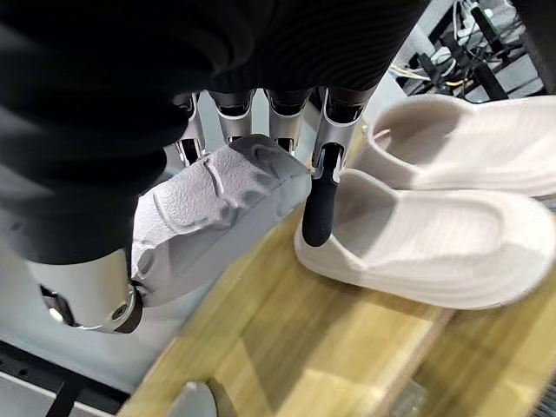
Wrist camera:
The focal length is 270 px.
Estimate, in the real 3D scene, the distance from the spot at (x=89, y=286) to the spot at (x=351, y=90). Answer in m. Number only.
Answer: 0.102
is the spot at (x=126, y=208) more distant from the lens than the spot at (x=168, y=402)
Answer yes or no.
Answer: No.
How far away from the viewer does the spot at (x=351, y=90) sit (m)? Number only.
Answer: 0.095
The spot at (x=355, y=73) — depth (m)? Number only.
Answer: 0.080
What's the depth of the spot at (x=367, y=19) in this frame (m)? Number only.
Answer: 0.061
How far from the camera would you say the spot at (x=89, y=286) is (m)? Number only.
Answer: 0.077
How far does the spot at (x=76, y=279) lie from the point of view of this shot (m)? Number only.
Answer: 0.074
